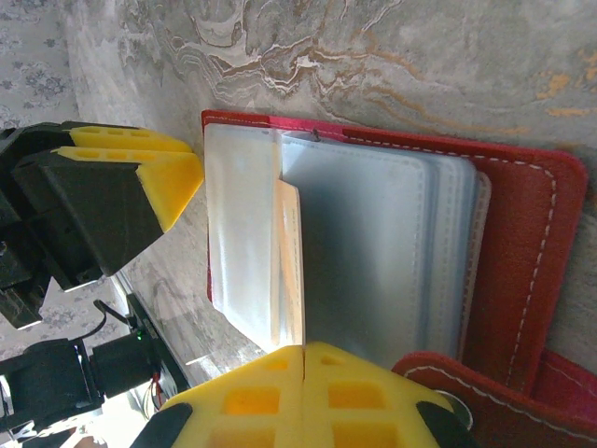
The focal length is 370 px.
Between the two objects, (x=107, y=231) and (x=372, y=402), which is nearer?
(x=372, y=402)

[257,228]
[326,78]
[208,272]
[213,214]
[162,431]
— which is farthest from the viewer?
[208,272]

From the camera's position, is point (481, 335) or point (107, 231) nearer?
point (481, 335)

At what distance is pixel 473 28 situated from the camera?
0.073 meters

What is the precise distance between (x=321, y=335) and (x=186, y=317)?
220mm

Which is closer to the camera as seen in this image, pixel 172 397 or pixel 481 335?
pixel 481 335

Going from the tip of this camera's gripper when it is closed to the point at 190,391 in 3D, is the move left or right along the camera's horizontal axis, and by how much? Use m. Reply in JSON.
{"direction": "left", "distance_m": 0.022}

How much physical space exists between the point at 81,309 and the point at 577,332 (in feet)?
2.611

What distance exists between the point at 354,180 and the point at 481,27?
0.136 feet

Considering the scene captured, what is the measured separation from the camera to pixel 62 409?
353 mm

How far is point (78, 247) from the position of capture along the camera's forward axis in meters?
0.170

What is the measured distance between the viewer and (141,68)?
9.91 inches

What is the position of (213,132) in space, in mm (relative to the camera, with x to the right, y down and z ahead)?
(-39, -42, 164)

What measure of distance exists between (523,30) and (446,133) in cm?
2.4

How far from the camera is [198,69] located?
18.0cm

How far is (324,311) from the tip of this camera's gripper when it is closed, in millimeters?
24

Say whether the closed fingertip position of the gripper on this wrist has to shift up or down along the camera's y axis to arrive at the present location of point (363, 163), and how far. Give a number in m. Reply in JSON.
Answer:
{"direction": "up", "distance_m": 0.050}

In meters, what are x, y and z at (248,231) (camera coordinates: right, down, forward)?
(-0.022, 0.003, 0.155)

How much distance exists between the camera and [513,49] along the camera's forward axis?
0.068 metres

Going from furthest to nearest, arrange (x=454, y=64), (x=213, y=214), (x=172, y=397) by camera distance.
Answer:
1. (x=172, y=397)
2. (x=213, y=214)
3. (x=454, y=64)

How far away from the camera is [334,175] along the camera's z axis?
9.9cm

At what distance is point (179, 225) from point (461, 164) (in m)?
0.225

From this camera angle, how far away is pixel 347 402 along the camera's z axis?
7.1 cm

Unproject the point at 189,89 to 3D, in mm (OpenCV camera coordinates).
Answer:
(-59, -72, 194)

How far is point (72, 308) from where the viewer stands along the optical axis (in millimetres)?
683

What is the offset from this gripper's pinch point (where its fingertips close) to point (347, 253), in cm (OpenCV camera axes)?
(1.2, -2.7, 0.7)

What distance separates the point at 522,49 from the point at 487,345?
2.46 inches
